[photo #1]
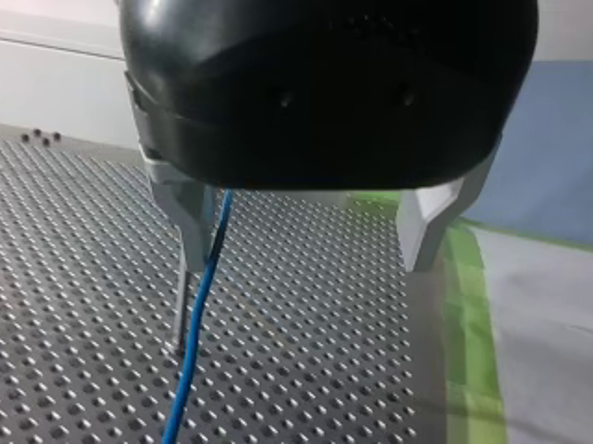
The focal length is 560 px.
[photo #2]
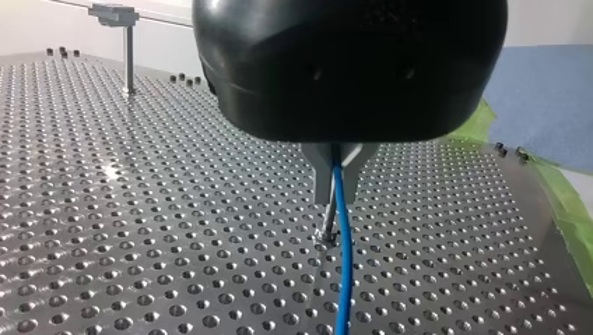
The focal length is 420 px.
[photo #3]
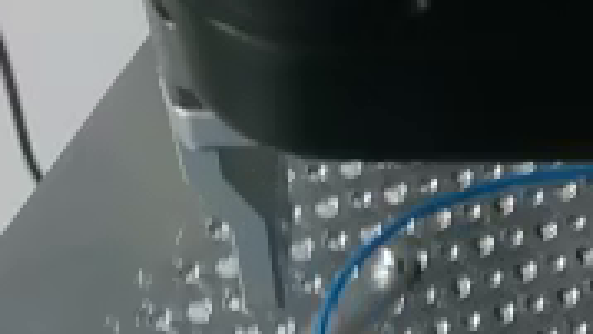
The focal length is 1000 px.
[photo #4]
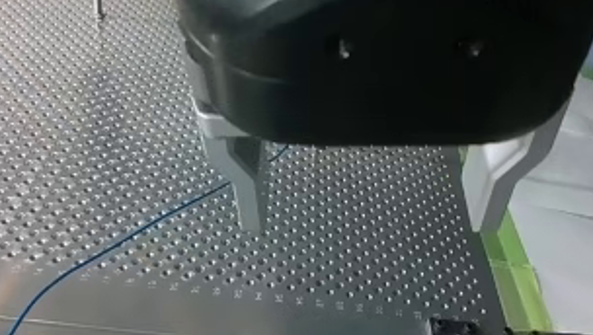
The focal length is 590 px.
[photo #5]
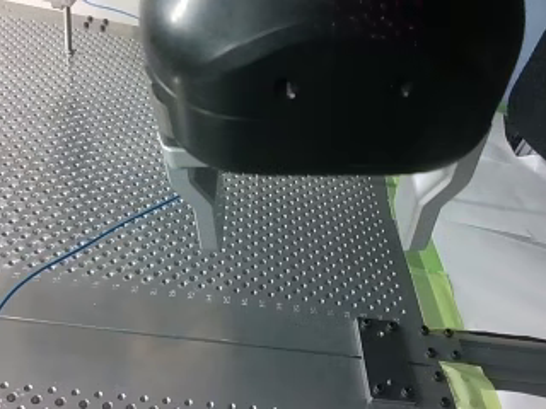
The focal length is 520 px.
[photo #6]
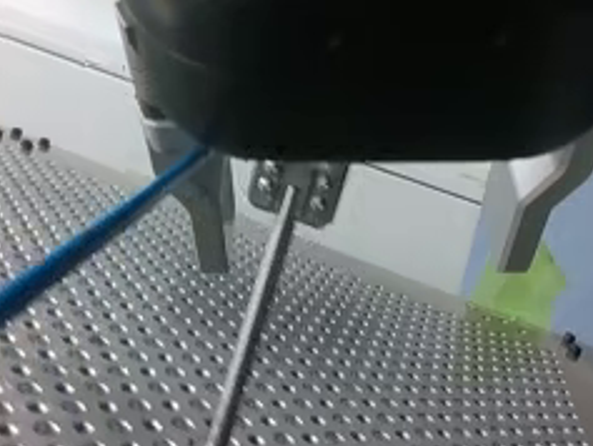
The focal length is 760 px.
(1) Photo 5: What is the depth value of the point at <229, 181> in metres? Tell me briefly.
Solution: Estimated at 0.741 metres.
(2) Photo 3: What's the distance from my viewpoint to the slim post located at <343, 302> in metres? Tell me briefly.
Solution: Its depth is about 0.376 metres.
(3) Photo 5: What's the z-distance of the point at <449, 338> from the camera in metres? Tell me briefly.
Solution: 0.601 metres from the camera.
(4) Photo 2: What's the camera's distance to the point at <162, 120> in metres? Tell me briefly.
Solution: I'd say 0.522 metres.
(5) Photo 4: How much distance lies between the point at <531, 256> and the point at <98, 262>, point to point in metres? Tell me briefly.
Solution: Straight line: 0.481 metres.
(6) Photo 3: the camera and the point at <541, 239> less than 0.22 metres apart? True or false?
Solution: False.
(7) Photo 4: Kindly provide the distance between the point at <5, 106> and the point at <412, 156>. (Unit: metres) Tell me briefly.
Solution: Just about 0.513 metres.
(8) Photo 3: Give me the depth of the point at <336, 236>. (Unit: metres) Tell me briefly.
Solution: The depth is 0.385 metres.
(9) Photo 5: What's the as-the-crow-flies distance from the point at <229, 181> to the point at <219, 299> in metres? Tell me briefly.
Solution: Just about 0.217 metres.
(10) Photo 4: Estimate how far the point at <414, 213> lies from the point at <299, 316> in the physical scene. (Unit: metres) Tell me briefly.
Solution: Close to 0.221 metres.
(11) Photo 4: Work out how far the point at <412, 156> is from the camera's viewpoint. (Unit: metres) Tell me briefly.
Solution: Somewhere near 0.799 metres.
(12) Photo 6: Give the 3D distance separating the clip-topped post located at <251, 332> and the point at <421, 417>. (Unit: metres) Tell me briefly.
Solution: Somewhere around 0.168 metres.
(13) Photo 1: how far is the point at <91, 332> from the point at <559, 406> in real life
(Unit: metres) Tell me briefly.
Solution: Looks like 0.362 metres.
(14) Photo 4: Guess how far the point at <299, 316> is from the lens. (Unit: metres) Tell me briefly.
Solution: Estimated at 0.559 metres.
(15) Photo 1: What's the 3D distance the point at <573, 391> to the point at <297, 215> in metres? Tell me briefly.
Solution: About 0.352 metres.
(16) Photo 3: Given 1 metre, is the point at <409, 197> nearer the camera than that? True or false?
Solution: True.
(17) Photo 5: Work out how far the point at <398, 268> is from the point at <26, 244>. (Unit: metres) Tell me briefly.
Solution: Just about 0.451 metres.
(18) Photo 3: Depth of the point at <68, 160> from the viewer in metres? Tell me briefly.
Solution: The camera is 0.378 metres from the point at <68, 160>.
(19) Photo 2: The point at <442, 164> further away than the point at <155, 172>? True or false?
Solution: True.
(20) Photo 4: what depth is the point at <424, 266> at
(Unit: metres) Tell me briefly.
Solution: About 0.640 metres.
